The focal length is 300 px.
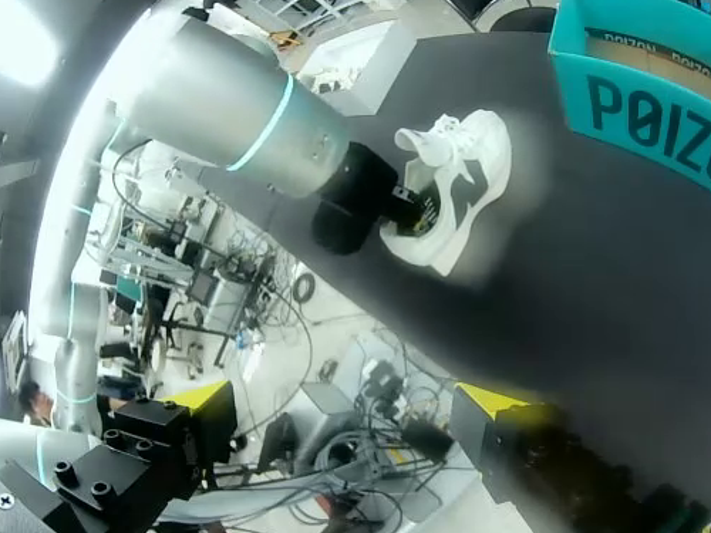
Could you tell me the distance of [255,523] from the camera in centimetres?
150.6

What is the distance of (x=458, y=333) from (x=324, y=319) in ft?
4.390

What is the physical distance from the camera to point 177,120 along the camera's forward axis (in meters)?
0.159

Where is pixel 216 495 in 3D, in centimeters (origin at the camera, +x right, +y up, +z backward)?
(-41.1, -68.0, -63.1)

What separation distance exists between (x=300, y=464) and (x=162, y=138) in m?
1.313

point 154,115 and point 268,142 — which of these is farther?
point 268,142

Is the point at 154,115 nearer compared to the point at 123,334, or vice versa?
the point at 154,115

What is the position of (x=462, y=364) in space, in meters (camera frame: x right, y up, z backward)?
(0.150, -0.135, -0.383)

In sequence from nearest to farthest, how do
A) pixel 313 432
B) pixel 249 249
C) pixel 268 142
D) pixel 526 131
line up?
pixel 268 142, pixel 526 131, pixel 313 432, pixel 249 249

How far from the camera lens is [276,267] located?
84.54 inches

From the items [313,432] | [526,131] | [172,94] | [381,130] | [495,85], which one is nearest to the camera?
[172,94]

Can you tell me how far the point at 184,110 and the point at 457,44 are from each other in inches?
27.42

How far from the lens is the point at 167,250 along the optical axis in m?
3.408

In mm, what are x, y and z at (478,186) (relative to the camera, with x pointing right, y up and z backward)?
(174, 114, -391)

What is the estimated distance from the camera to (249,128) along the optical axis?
7.35 inches

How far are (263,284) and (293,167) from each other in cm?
203.5

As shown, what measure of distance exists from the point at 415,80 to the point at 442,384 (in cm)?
99.6

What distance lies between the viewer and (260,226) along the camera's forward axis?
2.849 ft

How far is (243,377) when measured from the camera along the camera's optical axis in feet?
6.760

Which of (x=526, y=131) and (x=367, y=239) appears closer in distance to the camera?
(x=526, y=131)

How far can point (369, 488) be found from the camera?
0.844 meters

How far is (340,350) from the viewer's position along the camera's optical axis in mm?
1539

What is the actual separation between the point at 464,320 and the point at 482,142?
0.855 ft
